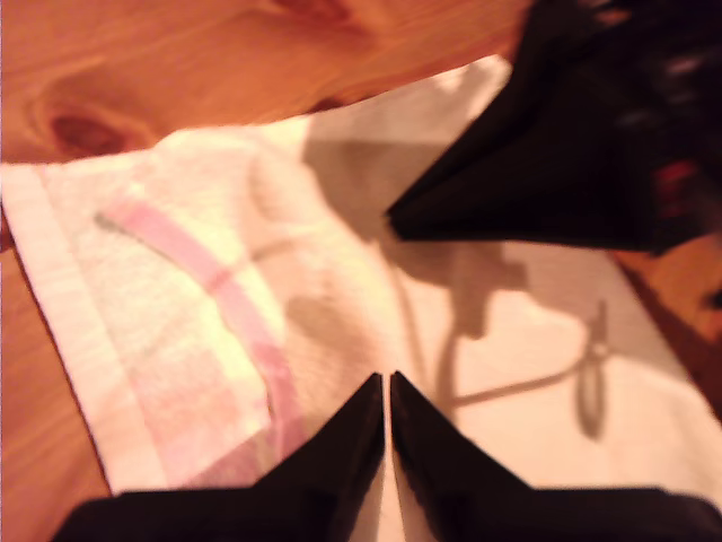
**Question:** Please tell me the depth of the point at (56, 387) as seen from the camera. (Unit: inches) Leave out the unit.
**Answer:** 6.0

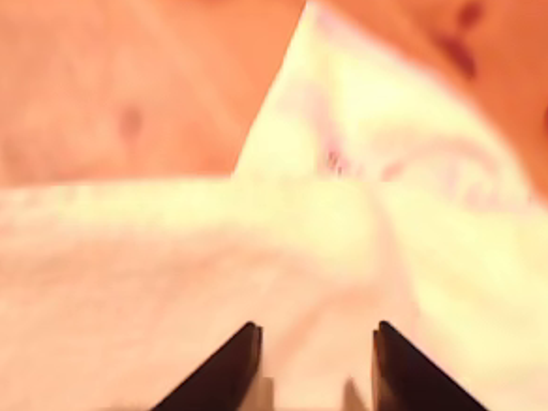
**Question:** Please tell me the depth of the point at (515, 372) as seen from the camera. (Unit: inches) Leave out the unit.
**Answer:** 11.8

